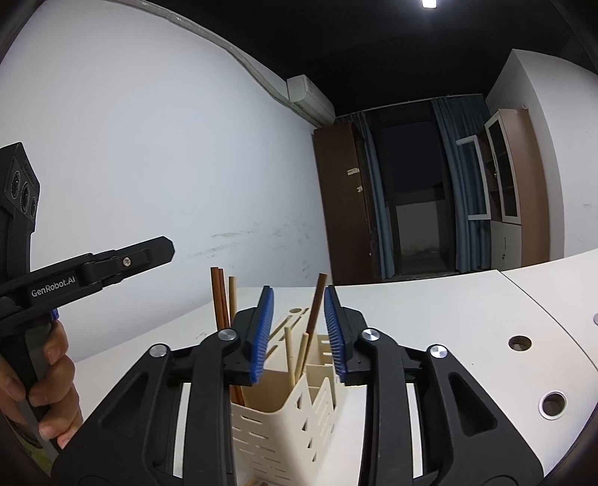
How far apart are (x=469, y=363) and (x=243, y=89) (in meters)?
1.839

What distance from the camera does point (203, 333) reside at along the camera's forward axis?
0.619 meters

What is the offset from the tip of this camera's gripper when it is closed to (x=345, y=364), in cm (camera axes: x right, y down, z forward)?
(1.4, 0.5, -6.3)

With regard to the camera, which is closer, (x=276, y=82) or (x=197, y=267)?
(x=197, y=267)

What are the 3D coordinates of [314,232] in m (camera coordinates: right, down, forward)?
(0.145, -0.051, 2.150)

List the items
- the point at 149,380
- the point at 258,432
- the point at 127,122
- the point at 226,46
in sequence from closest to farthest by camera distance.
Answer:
the point at 149,380 → the point at 258,432 → the point at 127,122 → the point at 226,46

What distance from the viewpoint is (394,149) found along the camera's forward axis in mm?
2929

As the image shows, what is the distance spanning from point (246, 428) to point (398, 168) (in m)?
3.390

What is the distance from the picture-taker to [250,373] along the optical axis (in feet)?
0.208

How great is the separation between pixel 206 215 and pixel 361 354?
1.104 metres

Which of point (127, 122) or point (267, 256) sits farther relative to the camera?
point (267, 256)

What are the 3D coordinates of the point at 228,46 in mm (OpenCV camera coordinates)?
(-513, -1395, 1174)

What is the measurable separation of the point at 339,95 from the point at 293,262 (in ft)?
7.403

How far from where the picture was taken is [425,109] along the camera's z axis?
8.289 ft

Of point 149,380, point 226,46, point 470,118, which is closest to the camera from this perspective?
point 149,380

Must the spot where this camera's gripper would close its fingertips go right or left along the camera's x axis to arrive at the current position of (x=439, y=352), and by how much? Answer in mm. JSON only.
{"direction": "right", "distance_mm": 47}

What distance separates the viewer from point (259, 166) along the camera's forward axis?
4.902 ft

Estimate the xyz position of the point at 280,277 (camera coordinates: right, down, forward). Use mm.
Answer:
(-127, 274, 1565)

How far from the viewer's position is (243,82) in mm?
1378

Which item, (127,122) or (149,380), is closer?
(149,380)

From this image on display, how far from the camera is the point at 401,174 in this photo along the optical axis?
9.713ft

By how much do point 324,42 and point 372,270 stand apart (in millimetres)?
2391

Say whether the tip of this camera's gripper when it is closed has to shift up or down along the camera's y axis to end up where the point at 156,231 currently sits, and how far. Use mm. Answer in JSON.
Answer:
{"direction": "up", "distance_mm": 62}

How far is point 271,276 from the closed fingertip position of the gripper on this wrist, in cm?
137.8

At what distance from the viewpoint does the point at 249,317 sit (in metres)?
0.093

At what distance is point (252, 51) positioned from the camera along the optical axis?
146.0 centimetres

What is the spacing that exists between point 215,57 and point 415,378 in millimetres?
1741
